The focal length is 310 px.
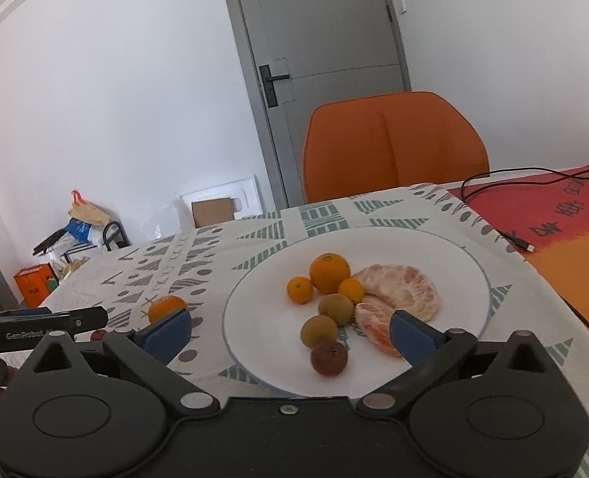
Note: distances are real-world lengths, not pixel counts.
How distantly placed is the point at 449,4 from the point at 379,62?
0.63 metres

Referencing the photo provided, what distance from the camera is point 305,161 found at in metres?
0.68

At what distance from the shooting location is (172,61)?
4.597ft

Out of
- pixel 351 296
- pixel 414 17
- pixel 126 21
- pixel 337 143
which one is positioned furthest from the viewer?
pixel 126 21

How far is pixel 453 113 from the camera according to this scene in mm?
670

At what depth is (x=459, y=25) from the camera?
83.7 centimetres

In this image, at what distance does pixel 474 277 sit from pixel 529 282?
6.8 centimetres

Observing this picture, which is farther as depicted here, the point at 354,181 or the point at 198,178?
the point at 198,178

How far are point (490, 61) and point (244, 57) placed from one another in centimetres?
118.4

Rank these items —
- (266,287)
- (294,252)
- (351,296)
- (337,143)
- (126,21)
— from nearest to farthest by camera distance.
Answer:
(351,296), (266,287), (294,252), (337,143), (126,21)

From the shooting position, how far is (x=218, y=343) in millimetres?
256

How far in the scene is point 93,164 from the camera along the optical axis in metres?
1.61

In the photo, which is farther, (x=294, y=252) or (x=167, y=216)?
(x=167, y=216)

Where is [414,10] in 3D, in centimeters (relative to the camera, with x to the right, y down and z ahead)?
(58.2, -109.9, 111.1)

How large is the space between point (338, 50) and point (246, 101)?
1.870 ft

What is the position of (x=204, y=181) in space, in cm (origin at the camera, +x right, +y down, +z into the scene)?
(-51.3, -32.5, 169.5)

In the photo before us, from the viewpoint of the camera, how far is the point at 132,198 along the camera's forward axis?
1709 mm

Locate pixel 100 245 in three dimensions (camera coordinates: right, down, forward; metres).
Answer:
(-1.147, 0.042, 1.587)

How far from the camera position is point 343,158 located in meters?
0.70

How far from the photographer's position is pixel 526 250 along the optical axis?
0.27 metres

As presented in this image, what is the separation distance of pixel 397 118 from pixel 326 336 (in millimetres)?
679

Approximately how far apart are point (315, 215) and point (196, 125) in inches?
53.65

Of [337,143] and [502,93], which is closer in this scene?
[337,143]
